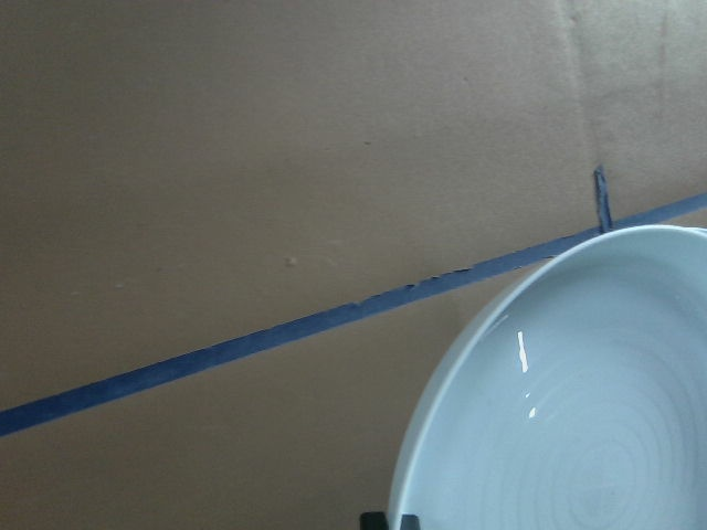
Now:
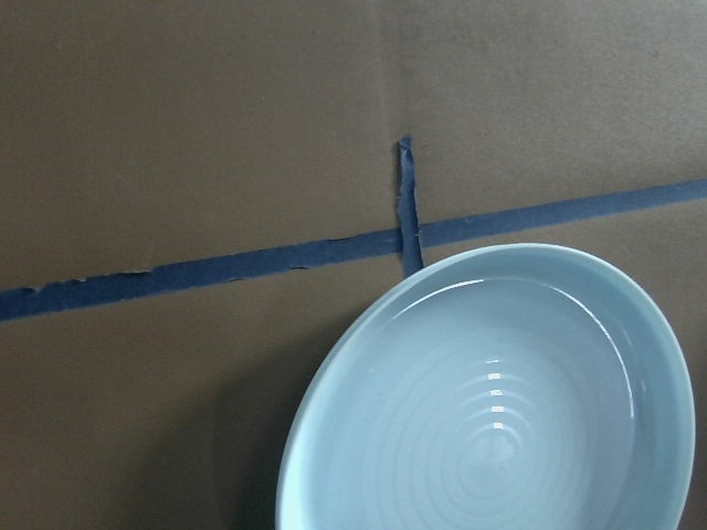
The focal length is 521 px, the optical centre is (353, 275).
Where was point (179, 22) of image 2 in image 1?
[408, 119]
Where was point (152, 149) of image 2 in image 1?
[398, 207]
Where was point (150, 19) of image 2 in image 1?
[391, 119]
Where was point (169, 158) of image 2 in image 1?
[408, 211]
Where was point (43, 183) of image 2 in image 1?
[338, 237]
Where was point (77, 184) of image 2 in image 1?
[357, 235]
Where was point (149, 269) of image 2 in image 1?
[402, 288]
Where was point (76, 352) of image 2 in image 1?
[364, 348]
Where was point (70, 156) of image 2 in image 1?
[351, 217]
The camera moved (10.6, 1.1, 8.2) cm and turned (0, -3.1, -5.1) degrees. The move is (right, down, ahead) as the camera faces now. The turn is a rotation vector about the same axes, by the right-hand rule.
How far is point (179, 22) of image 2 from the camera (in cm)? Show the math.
Match in image 1: (408, 119)
Lens distortion: small
With the camera's turn undone = (408, 119) rotated by (0, 3.1, 5.1) degrees = (450, 125)
Disparity in x = 450 - 179 = 271 px
Pixels from centre = 450 - 353 = 97 px
Depth = (focal length · move right - pixels from centre · move ahead) / disparity = (521 · 10.6 - 97 · 8.2) / 271 = (5522.6 - 795.4) / 271 = 4727.2 / 271 = 17.4 cm
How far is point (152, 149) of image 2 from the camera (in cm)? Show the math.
Match in image 1: (398, 207)
Lens distortion: small
With the camera's turn undone = (398, 207) rotated by (0, 3.1, 5.1) degrees = (432, 212)
Disparity in x = 432 - 152 = 280 px
Pixels from centre = 432 - 353 = 79 px
Depth = (focal length · move right - pixels from centre · move ahead) / disparity = (521 · 10.6 - 79 · 8.2) / 280 = (5522.6 - 647.8) / 280 = 4874.8 / 280 = 17.4 cm
